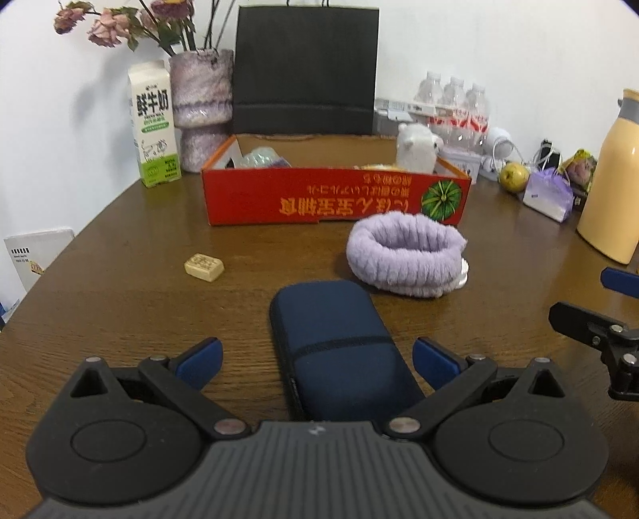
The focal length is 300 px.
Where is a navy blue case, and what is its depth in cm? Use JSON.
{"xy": [336, 343], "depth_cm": 16.5}
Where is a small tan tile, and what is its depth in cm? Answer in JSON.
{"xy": [204, 266], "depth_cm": 25.2}
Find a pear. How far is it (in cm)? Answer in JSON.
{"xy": [514, 176], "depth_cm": 50.0}
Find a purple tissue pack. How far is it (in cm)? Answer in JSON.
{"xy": [547, 196], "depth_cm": 43.6}
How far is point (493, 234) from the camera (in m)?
0.36
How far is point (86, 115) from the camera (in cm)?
49.1
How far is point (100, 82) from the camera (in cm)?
45.5
